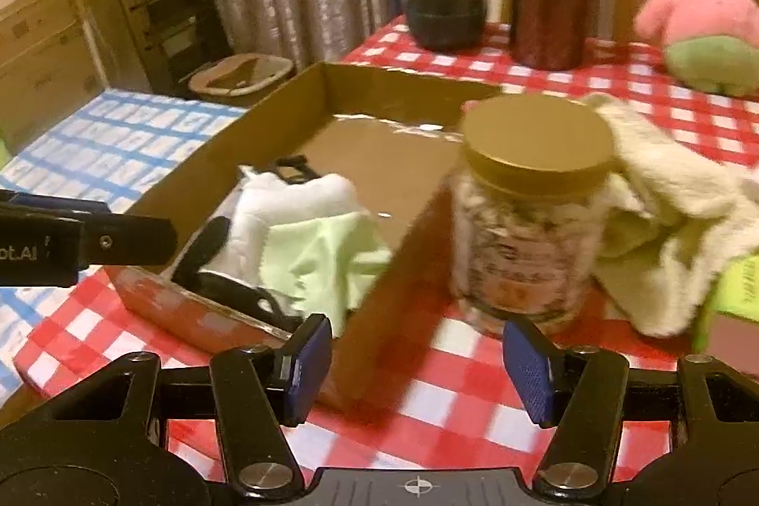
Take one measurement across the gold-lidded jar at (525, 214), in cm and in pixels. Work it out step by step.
Physical size ~ 8.9 cm
Endpoints: (453, 205), (602, 225)
Size in pixels = sqrt((602 - 453)**2 + (225 - 205)**2) = 150 px
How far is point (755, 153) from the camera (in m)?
0.488
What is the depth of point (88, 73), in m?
1.399
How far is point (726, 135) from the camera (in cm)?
51.8
